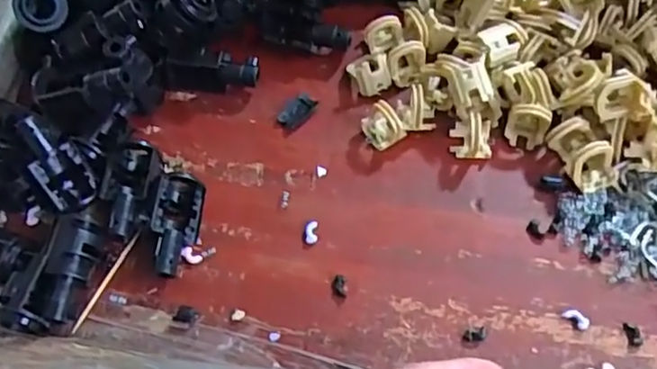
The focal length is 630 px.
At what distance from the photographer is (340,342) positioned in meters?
0.302

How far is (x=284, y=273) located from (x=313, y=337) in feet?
0.121

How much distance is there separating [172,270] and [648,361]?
22.8 cm

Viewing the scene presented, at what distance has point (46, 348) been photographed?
11.52 inches

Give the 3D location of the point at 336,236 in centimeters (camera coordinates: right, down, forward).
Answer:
(0.4, 2.7, 32.6)

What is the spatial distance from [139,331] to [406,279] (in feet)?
0.442

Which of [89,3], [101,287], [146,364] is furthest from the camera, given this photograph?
[89,3]

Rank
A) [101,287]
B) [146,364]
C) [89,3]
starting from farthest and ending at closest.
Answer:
[89,3] > [101,287] > [146,364]

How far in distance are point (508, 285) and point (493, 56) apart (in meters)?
0.125

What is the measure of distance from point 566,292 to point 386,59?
15.8 cm

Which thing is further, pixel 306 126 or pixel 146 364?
pixel 306 126

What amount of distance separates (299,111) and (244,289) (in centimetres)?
10.8

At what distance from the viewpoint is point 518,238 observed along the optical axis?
32.1 cm

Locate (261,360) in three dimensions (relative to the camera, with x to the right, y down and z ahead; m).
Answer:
(-0.032, 0.083, 0.297)

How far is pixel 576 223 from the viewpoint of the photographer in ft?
1.050

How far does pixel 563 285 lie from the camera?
309 mm

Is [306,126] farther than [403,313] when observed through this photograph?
Yes

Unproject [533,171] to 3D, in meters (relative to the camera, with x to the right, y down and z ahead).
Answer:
(0.110, -0.007, 0.337)

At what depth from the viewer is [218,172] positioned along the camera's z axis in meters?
0.350

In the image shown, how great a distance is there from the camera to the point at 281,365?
0.296 m

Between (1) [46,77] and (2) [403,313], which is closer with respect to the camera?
(2) [403,313]

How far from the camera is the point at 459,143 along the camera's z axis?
346 millimetres

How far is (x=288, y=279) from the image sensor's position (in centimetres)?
31.8
